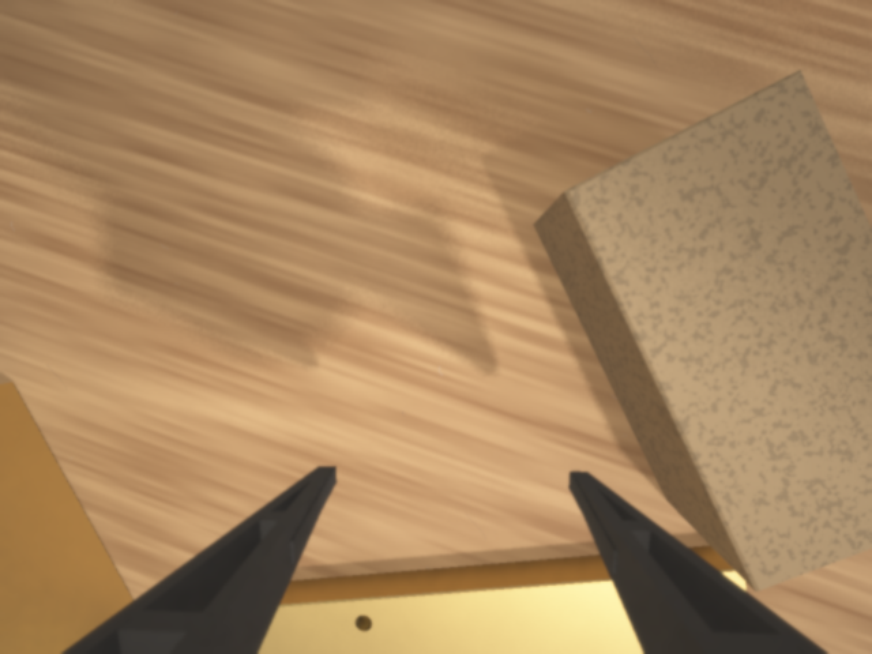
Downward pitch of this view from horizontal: 84 degrees
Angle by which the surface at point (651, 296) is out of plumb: 90 degrees
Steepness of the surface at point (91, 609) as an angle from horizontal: 90 degrees
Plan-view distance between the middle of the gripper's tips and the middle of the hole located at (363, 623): 8 cm
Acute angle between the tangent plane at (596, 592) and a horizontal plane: 0 degrees
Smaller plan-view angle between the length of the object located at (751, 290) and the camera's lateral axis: 63 degrees
